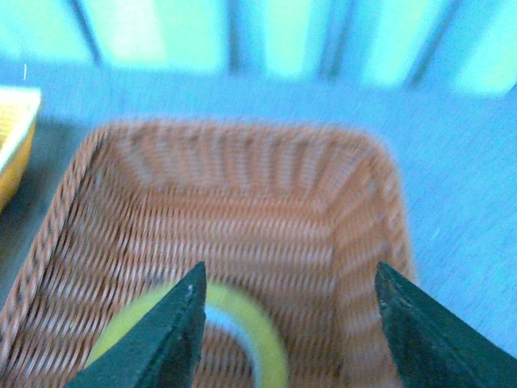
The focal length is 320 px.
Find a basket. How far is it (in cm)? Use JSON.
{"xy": [289, 212], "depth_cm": 27.9}
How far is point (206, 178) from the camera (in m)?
0.29
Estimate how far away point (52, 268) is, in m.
0.21
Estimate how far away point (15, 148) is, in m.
0.26
